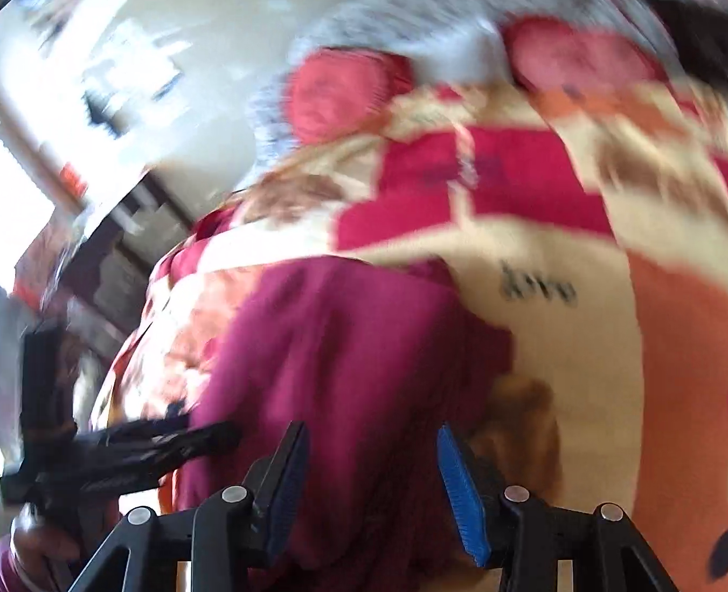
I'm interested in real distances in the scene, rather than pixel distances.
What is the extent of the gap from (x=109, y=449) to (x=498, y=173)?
0.43 meters

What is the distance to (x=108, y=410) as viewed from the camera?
384 millimetres

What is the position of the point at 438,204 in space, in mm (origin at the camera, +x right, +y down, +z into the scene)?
(62, -78, 268)

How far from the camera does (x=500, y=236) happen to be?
22.3 cm

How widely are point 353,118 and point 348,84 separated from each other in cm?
8.9

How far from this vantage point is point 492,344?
0.609ft

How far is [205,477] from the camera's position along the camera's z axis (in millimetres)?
172

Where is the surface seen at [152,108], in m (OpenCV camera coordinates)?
(-1.031, -0.986, 1.216)

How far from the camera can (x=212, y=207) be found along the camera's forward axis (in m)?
1.72

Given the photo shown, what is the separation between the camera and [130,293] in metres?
2.09

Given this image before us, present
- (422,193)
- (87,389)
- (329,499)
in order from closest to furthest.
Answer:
(329,499) → (422,193) → (87,389)

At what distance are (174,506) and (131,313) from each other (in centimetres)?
241.9

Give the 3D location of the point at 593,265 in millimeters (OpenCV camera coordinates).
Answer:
(162, -28, 196)

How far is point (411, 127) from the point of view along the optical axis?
1.534ft

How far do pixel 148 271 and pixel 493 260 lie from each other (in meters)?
2.67

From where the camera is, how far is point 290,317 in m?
0.22

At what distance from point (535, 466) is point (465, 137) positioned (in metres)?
0.40

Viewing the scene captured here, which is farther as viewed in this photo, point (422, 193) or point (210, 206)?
point (210, 206)

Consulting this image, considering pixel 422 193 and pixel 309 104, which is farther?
pixel 309 104

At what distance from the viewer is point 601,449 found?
0.446 feet

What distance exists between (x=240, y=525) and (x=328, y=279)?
180 mm

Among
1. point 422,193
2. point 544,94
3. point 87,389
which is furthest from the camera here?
point 87,389

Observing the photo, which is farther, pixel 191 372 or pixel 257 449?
pixel 191 372
